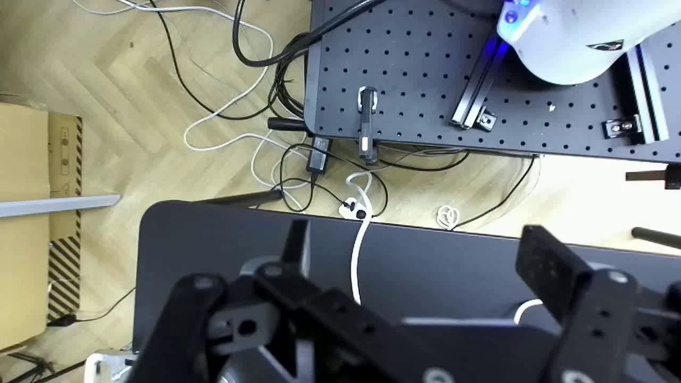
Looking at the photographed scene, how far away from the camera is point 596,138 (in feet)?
1.66

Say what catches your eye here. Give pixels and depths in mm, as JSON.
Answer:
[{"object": "platform", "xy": [415, 111], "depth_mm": 539}]

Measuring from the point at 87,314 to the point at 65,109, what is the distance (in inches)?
31.17

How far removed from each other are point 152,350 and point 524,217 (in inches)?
52.77

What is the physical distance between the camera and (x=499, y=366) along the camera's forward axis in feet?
0.27

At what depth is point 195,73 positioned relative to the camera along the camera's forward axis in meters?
1.42

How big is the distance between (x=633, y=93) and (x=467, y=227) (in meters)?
0.84

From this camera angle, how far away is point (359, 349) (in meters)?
0.08

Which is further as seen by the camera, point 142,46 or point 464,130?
point 142,46

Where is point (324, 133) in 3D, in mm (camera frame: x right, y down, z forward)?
(-25, -86, 554)

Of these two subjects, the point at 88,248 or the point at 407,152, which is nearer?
the point at 407,152

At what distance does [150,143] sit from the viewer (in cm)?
145.5

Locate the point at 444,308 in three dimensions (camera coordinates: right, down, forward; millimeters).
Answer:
(156, 175, 596)

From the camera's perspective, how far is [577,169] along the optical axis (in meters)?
1.24

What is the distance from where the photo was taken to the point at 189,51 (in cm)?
141.7

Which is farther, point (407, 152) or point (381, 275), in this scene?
point (407, 152)

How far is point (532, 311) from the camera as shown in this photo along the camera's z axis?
0.57 meters

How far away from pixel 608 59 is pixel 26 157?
1571 mm
